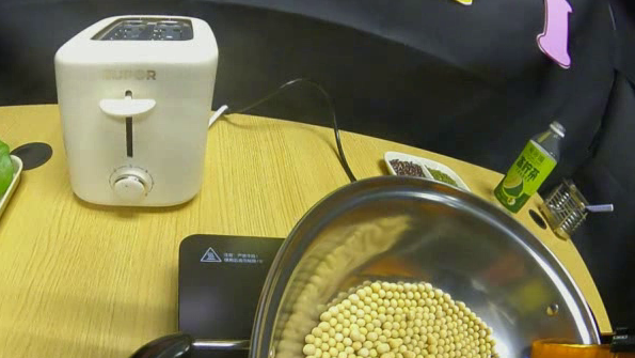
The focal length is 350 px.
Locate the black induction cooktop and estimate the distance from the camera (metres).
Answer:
(226, 285), 0.194 metres

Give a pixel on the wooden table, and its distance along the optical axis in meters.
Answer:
(4,330), 0.133 meters

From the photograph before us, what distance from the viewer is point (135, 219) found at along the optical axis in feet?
0.86

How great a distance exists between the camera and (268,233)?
1.007 feet

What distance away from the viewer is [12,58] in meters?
0.33

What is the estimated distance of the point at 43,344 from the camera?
0.14m

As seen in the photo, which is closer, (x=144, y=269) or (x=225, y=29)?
(x=144, y=269)

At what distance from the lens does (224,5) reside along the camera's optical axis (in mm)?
436

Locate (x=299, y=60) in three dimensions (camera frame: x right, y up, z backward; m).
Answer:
(-0.017, 0.220, -0.533)

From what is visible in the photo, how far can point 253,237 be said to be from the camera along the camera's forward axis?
236 millimetres

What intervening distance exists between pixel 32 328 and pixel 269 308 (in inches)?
7.15

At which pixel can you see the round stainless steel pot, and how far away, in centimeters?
[430, 318], 21.3 centimeters

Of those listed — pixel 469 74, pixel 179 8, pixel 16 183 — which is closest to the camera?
pixel 16 183

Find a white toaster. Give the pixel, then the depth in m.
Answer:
[135, 111], 0.209 m

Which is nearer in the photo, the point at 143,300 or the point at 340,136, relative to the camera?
the point at 143,300

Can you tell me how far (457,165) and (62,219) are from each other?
648 mm

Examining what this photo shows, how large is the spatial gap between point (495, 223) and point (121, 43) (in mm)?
301

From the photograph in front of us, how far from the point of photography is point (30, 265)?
0.18 metres

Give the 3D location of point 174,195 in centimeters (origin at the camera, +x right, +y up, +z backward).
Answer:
(-12.2, -1.3, -27.6)

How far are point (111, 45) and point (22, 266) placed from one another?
0.20m

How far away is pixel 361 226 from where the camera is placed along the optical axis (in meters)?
0.19
